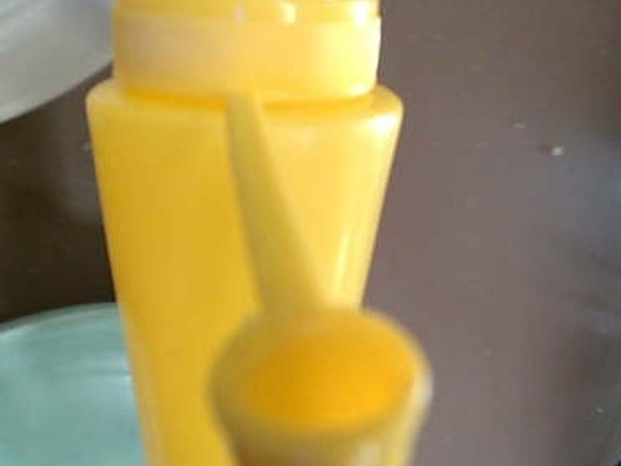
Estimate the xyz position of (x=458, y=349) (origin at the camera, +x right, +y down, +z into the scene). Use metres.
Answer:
(0.078, 0.063, 0.343)

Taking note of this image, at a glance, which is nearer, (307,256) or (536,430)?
(307,256)

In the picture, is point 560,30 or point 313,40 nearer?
point 313,40

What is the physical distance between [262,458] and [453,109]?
0.20 m

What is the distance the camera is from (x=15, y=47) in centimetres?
14.9

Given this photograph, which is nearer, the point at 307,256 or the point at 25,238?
the point at 307,256

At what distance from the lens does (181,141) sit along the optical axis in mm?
77

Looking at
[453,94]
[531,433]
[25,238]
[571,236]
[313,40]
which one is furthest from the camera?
[531,433]

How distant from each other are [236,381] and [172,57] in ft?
0.14

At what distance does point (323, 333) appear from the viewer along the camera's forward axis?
0.09 metres

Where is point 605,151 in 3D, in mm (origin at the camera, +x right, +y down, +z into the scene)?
(152, -42, 343)

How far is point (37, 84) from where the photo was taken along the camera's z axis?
0.15m

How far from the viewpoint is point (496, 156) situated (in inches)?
11.53

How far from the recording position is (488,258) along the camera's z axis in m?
0.32

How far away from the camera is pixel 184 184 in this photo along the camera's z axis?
0.08m

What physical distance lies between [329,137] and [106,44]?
0.09m

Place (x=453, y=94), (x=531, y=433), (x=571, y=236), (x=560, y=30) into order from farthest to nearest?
(x=531, y=433), (x=571, y=236), (x=560, y=30), (x=453, y=94)

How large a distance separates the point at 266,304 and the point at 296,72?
0.03 metres

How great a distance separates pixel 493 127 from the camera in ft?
0.93

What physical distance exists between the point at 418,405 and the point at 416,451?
0.05 m

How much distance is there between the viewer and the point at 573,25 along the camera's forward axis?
286 millimetres

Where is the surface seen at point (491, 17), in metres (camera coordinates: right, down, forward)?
(0.069, -0.081, 0.256)

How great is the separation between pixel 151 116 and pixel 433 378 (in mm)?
290
